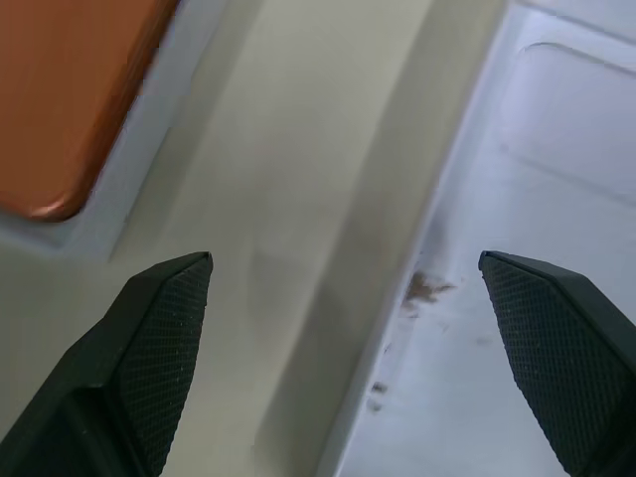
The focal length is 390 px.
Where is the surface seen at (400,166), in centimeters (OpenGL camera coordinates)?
(3.0, 2.4, -13.3)

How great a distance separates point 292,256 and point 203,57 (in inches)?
2.94

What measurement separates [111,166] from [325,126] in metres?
0.069

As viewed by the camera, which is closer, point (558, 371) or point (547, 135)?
point (558, 371)

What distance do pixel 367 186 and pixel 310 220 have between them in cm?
2.2

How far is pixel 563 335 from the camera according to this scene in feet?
0.230

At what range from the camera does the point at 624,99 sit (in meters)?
0.134

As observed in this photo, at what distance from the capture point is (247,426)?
0.395 ft

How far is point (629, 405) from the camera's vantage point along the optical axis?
0.186 ft

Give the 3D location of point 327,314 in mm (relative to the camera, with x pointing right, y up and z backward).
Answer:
(5, -25, -126)

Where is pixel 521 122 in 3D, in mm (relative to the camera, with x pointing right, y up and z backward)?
(71, 39, -131)

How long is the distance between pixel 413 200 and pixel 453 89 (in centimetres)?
4.3

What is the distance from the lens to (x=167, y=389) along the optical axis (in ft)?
0.235

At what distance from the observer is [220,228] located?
129 millimetres

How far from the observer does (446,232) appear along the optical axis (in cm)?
12.8

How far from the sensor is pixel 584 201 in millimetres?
129

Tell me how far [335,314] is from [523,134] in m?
0.087

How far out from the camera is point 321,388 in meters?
0.123

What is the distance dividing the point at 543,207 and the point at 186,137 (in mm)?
120
